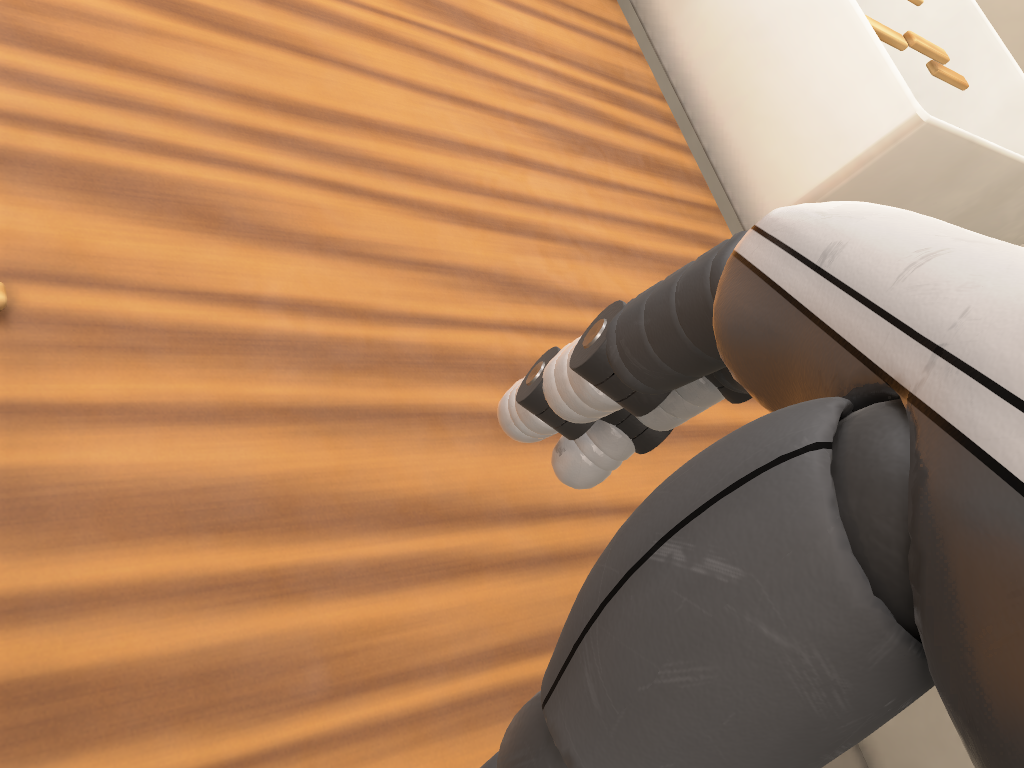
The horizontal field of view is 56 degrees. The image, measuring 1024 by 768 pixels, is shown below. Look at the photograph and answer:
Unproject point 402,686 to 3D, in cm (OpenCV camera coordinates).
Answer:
(-5.4, 15.0, 47.4)

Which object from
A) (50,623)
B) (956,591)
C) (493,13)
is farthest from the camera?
(493,13)

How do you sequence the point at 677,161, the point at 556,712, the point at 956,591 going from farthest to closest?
the point at 677,161 > the point at 556,712 > the point at 956,591

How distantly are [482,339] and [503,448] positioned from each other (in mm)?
82

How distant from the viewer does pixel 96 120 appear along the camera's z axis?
1.735 feet

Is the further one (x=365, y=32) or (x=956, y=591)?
(x=365, y=32)

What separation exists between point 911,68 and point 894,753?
4.212 feet

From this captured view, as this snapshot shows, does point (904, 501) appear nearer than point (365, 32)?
Yes

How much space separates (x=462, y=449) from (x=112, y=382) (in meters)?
0.206

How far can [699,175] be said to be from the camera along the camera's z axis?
0.969 meters

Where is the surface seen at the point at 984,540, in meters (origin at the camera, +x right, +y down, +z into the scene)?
(0.033, 0.011, 0.066)

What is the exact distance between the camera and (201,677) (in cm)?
41.5

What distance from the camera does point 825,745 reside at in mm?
86

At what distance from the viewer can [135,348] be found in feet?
1.556

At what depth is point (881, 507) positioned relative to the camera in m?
0.080

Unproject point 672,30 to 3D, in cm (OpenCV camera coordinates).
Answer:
(17.3, -38.1, 102.9)

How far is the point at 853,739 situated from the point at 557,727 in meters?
0.029

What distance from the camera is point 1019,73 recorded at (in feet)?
4.095

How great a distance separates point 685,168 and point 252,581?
2.176 feet

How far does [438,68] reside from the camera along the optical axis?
76.8 centimetres

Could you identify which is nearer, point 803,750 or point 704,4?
point 803,750

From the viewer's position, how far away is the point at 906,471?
0.080m

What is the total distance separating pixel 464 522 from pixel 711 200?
21.12 inches
